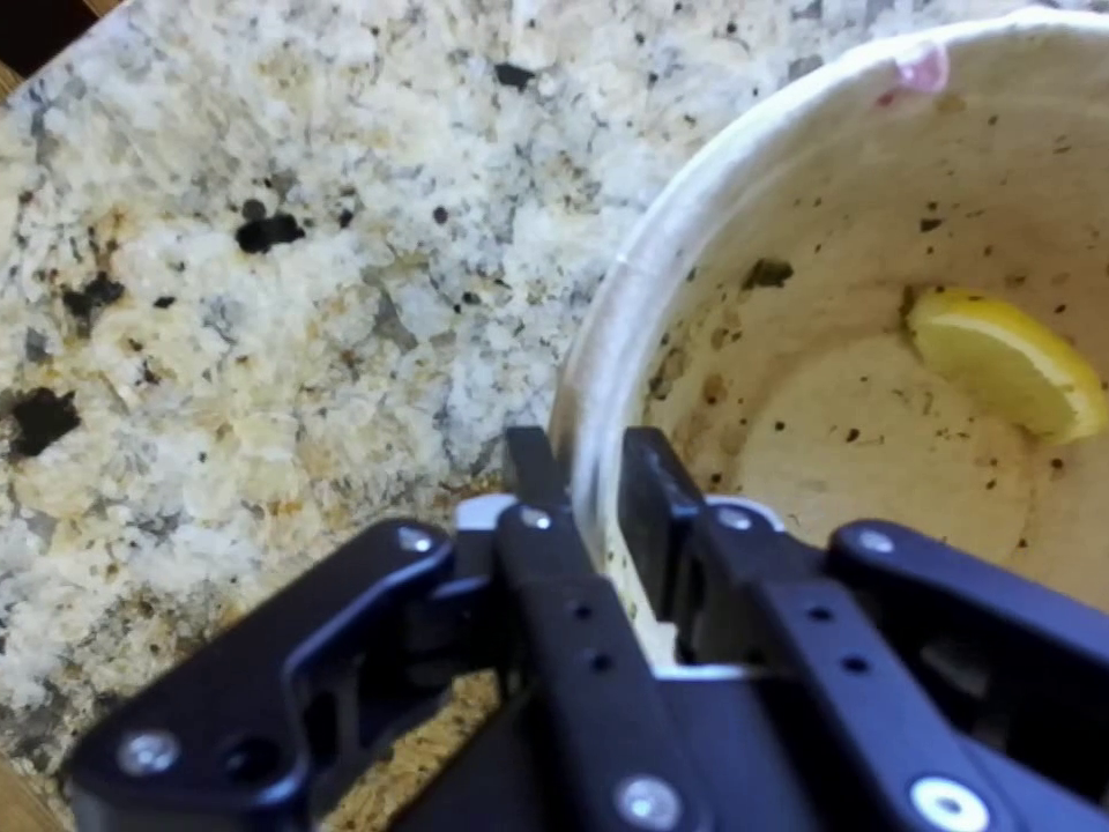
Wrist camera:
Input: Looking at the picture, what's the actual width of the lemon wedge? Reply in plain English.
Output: A gripper closing on the lemon wedge needs an opening of about 2.5 centimetres.
